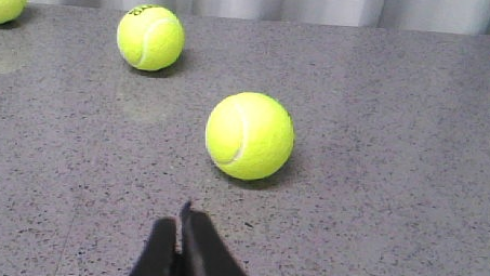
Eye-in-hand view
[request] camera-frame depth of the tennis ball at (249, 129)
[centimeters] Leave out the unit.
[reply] 37.8
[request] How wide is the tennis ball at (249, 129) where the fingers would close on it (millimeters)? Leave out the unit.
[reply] 64
